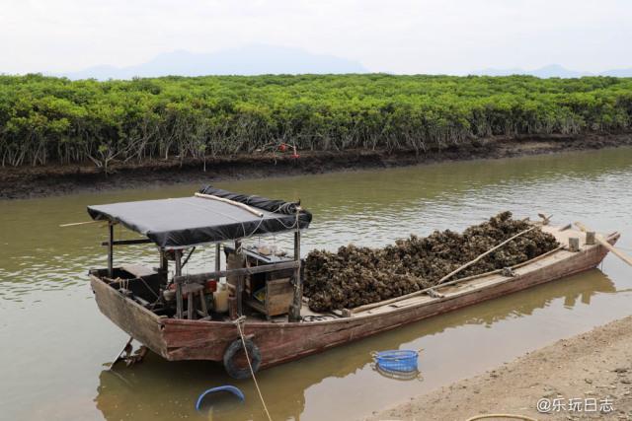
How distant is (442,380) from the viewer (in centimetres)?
972

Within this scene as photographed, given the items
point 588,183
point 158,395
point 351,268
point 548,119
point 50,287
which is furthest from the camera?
point 548,119

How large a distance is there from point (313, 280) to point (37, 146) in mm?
18705

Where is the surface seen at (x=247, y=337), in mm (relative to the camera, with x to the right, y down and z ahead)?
(-987, 1833, 9023)

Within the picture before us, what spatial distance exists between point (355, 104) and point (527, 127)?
51.0ft

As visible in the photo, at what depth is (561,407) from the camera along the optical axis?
8188mm

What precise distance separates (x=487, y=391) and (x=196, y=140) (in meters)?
21.8

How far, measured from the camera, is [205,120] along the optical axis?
28.2 m

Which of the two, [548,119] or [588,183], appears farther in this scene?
[548,119]

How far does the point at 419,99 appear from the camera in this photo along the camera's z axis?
38031 millimetres

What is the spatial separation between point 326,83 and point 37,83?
2471 centimetres

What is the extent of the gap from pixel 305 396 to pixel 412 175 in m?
23.7

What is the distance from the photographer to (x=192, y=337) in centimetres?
857

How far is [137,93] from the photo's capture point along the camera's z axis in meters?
29.3

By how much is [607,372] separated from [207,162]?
22.4 metres

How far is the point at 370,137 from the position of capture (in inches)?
1366

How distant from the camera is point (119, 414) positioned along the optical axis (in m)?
8.66

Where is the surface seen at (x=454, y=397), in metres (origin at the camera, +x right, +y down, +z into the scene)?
(1.92, 2.60, 8.69)

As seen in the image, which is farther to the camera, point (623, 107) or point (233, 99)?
point (623, 107)

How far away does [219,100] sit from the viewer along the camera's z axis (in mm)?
30047

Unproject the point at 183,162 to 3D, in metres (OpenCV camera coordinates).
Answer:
(-6.01, -2.19, 28.39)

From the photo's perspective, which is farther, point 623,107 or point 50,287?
point 623,107

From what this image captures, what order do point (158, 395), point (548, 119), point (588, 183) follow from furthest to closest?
point (548, 119), point (588, 183), point (158, 395)
